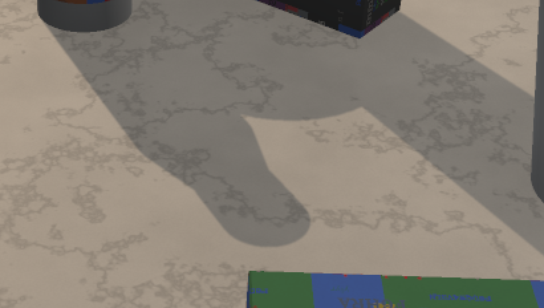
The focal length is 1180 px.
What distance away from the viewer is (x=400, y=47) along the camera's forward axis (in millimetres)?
558

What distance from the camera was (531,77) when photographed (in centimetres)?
54.2

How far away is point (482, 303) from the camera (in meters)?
0.38

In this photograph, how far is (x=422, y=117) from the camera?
0.51m

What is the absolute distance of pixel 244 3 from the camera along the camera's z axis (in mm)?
585
